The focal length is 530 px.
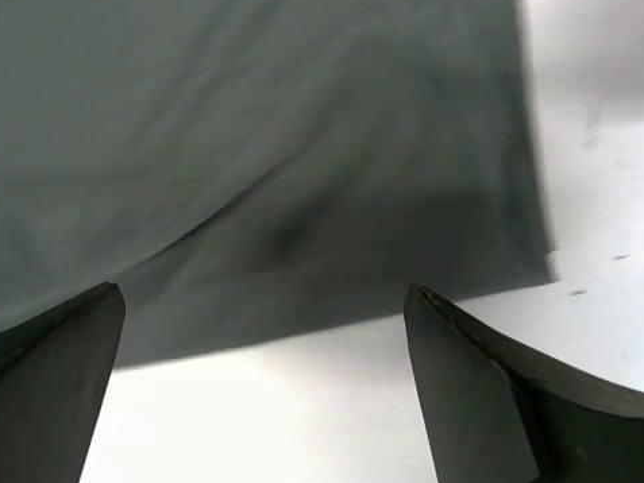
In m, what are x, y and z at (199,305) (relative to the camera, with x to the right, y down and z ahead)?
(-0.060, 0.031, 0.253)

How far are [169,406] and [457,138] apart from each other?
196 millimetres

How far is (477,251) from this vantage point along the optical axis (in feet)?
0.753

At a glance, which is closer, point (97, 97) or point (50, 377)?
point (50, 377)

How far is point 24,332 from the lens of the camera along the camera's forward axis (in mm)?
99

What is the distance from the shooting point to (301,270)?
241 millimetres

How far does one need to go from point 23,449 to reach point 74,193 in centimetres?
17.1

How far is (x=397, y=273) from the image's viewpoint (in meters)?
0.237

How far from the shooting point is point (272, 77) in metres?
0.213

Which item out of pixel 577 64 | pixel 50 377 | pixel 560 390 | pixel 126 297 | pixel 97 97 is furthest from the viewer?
pixel 126 297

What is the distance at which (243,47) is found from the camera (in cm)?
21.0

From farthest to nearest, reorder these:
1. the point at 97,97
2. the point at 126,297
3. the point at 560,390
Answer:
the point at 126,297 > the point at 97,97 > the point at 560,390

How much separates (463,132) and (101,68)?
153 millimetres

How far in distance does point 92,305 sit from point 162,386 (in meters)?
0.162

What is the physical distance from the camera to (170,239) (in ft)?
0.794

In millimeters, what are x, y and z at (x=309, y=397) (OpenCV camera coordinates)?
(-6, 78, 265)

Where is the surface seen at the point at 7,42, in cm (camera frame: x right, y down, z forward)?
(-13.6, -8.6, 21.7)

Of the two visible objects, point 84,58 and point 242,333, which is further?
point 242,333

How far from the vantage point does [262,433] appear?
27.6 centimetres

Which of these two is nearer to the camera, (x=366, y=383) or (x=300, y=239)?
(x=300, y=239)

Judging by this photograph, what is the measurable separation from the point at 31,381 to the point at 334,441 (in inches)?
8.02

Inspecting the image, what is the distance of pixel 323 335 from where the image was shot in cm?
25.1

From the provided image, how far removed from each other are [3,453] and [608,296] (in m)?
0.227
